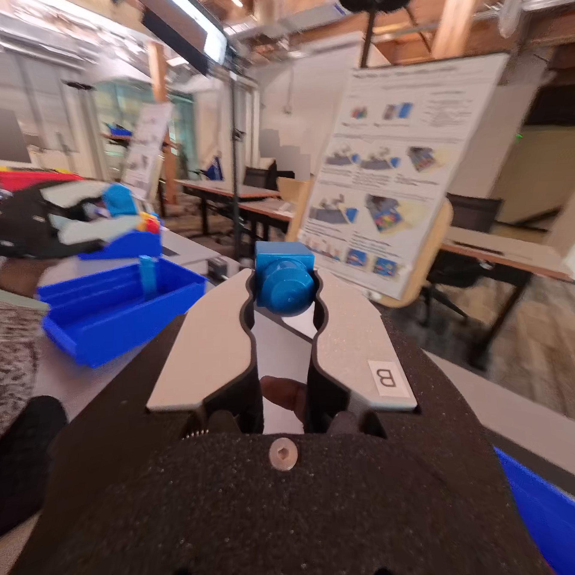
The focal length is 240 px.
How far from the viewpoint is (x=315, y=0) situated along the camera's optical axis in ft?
8.723

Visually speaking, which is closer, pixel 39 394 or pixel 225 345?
pixel 225 345

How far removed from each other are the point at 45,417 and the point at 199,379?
1.542 ft

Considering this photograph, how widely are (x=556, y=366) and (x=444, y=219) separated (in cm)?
215.1

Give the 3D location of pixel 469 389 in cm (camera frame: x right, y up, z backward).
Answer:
(38.9, -21.7, -51.5)

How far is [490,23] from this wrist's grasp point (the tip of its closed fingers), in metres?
5.638

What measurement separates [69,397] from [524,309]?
11.265 feet

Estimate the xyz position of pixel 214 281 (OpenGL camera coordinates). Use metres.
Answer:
(-0.249, 0.021, -0.827)

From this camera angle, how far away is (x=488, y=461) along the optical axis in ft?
0.174

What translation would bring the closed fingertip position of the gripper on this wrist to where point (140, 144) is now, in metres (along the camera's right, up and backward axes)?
(-0.722, 0.695, -1.040)

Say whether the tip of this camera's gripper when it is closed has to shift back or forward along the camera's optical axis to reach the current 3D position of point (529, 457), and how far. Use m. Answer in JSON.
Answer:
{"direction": "forward", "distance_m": 0.253}

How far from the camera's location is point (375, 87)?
504mm

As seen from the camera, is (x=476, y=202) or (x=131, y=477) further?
(x=476, y=202)

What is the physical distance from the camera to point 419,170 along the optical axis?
45.5 centimetres

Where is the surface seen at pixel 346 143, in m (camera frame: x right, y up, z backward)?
(0.130, 0.321, -0.537)

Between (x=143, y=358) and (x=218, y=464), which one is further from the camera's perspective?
(x=143, y=358)

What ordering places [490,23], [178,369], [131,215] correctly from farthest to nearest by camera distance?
[490,23], [131,215], [178,369]

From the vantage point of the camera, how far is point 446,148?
430 millimetres

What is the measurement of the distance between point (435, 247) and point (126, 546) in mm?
522

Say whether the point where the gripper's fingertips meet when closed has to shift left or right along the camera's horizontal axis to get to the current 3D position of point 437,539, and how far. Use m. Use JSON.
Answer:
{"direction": "right", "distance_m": 0.027}

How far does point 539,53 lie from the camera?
173.03 inches

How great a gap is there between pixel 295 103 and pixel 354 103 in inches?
217.96

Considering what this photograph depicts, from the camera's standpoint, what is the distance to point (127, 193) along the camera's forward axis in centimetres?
30.3

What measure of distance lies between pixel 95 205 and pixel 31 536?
0.407m

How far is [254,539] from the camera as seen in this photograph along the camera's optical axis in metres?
0.040

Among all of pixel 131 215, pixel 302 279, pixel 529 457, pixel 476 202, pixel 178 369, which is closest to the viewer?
pixel 178 369

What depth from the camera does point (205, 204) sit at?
3.372m
